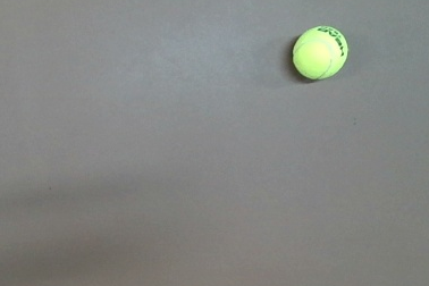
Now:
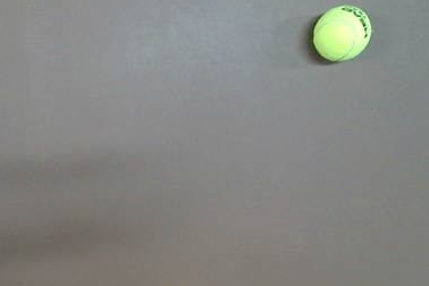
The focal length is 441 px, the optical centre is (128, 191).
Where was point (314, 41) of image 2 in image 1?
[294, 61]
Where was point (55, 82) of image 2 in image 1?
[45, 109]
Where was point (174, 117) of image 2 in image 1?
[162, 138]
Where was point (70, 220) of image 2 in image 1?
[65, 242]
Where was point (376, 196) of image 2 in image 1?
[364, 209]
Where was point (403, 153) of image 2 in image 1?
[388, 166]
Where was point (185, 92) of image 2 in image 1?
[172, 114]
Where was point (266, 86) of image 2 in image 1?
[250, 106]
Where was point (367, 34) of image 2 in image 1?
[343, 53]
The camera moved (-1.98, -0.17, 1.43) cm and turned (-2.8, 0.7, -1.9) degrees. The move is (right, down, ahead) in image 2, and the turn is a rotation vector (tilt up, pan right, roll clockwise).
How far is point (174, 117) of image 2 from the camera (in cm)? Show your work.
Same point in image 1: (162, 138)
Lens distortion: small
With the camera's turn undone = (162, 138) rotated by (2.8, -0.7, 1.9) degrees = (159, 117)
Shift in x = 159 - 174 = -15 px
Pixels from centre = 159 - 128 = 31 px
Depth = (focal length * move right - pixels from centre * move ahead) / shift = (441 * (-1.98) - 31 * 1.43) / (-15) = (-873.18 - 44.33) / (-15) = -917.51 / (-15) = 61.2 cm
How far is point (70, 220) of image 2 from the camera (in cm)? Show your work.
Same point in image 1: (65, 242)
Lens distortion: small
With the camera's turn undone = (65, 242) rotated by (2.8, -0.7, 1.9) degrees = (58, 218)
Shift in x = 58 - 70 = -12 px
Pixels from centre = 58 - 128 = -70 px
Depth = (focal length * move right - pixels from centre * move ahead) / shift = (441 * (-1.98) - (-70) * 1.43) / (-12) = (-873.18 - (-100.1)) / (-12) = -773.08 / (-12) = 64.4 cm
